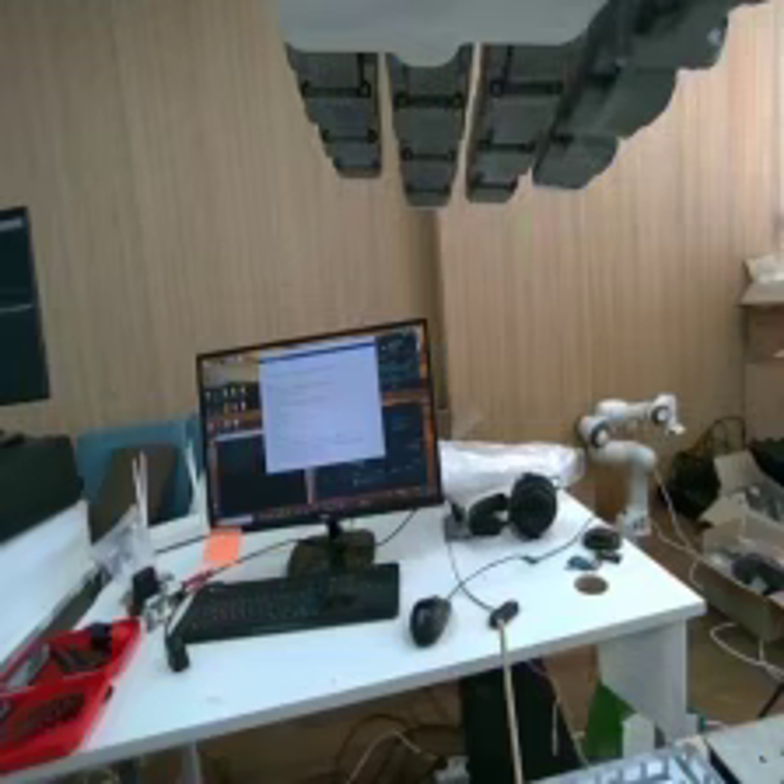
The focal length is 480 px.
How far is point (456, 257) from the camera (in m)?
2.565
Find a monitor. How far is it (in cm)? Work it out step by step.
Pixel: (341, 425)
Opposite edges: (204, 443), (436, 412)
Size in the image = √((436 − 204)² + (443 − 412)²) = 234 px
True size ≈ 52.6 cm
Distance = focal length × true size / size in the image = 480 × 52.6 / 234 = 107.9 cm
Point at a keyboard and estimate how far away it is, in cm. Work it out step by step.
Pixel: (218, 610)
Opposite edges: (188, 615), (397, 589)
Size in the image = √((397 − 188)² + (615 − 589)²) = 211 px
True size ≈ 41.4 cm
Distance = focal length × true size / size in the image = 480 × 41.4 / 211 = 94.2 cm
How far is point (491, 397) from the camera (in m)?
2.639
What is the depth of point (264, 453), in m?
1.080
